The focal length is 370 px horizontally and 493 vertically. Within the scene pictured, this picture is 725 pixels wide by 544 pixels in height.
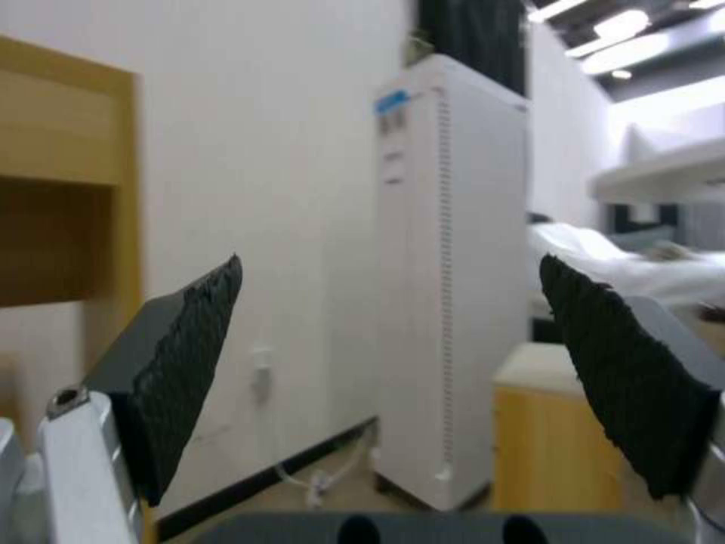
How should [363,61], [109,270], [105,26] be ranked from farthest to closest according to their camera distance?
1. [363,61]
2. [105,26]
3. [109,270]

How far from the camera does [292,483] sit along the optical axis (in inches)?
53.00

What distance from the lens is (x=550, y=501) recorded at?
729 millimetres

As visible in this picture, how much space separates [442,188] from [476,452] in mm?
644

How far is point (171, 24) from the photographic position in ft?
3.687

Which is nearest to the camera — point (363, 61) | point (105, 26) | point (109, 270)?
point (109, 270)

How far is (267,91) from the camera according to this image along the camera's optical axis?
4.460ft

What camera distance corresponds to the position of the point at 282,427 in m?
1.379

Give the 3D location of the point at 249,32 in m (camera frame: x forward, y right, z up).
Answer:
(1.308, -0.406, 0.624)

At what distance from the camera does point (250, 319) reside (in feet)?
4.249

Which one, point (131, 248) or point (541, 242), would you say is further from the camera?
point (541, 242)

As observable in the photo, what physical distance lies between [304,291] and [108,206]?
1.055 m

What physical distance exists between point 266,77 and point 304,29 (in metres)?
0.256

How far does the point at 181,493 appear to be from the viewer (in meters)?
1.125

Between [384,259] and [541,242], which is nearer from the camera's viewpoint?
[384,259]

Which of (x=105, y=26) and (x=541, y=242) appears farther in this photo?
(x=541, y=242)

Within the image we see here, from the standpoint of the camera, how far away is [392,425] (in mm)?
1155

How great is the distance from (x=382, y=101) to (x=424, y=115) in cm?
16.8

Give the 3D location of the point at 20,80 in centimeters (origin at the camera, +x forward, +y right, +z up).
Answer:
(35.1, -32.9, 13.2)

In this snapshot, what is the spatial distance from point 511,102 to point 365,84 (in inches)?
27.30

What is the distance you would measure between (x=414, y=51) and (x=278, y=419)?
1.540m

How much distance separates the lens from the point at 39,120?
0.359 metres

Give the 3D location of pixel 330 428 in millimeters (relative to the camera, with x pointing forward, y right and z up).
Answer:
(1540, -138, -518)
